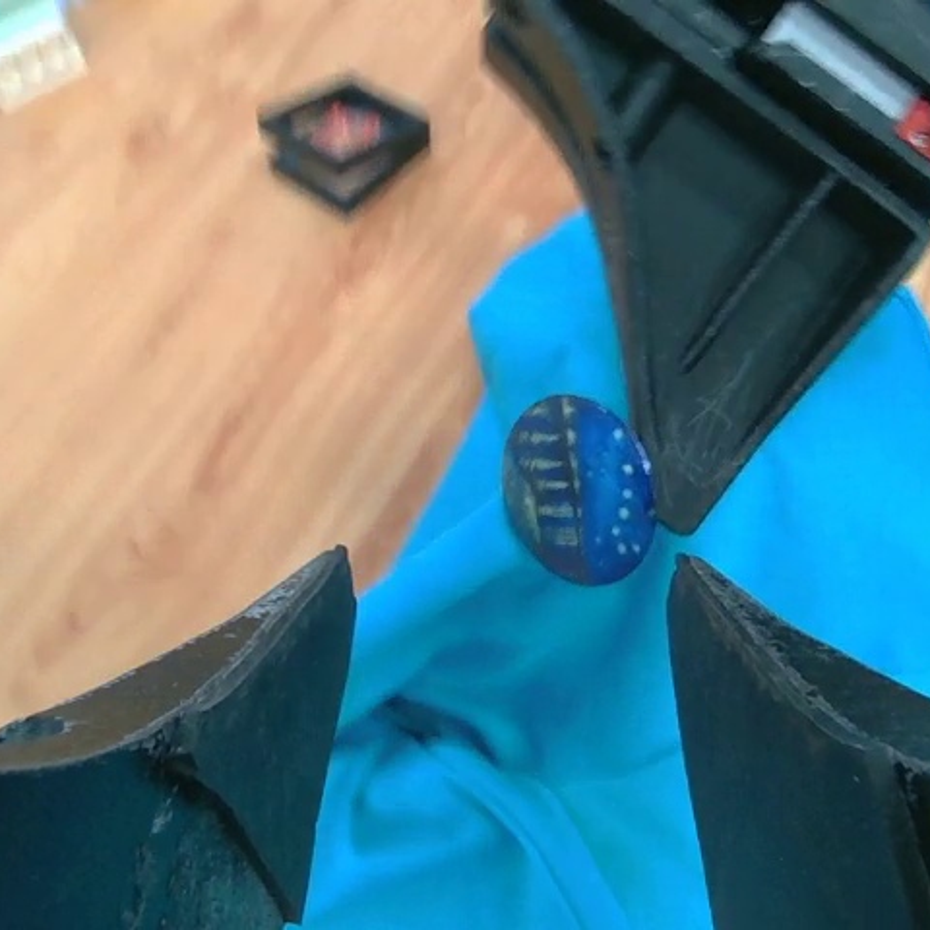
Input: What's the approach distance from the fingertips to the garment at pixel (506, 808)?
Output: 0.7 cm
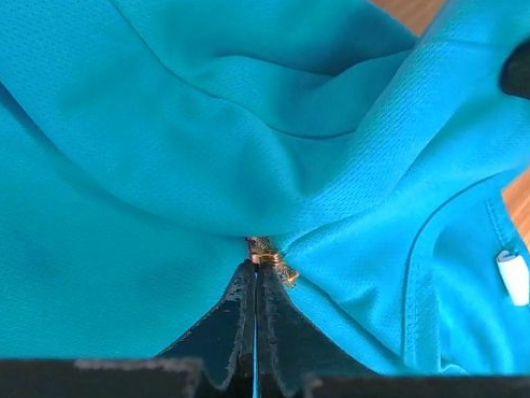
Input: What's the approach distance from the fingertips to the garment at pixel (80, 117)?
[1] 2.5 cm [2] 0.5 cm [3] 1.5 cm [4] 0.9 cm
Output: 1
